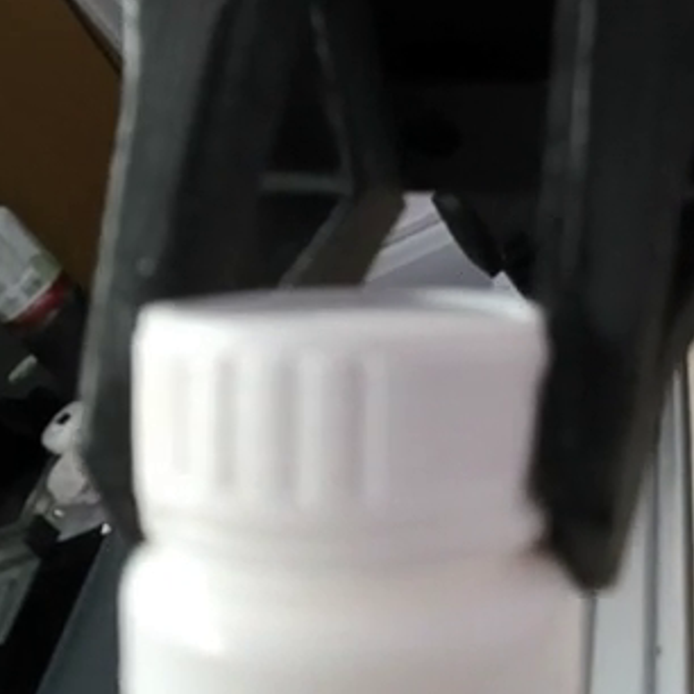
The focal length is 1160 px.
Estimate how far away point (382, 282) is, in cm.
85.7
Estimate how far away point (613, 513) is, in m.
0.076
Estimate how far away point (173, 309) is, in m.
0.080
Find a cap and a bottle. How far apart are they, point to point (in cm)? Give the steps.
Cap: at (318, 422), depth ≈ 6.8 cm
Bottle: at (343, 604), depth ≈ 6.8 cm
Gap across the image ≈ 1.1 cm
Depth gap = 6.8 - 6.8 = 0.0 cm
Total distance = √(gap across the image² + depth gap²) = √(1.1² + 0.0²) = 1.1 cm
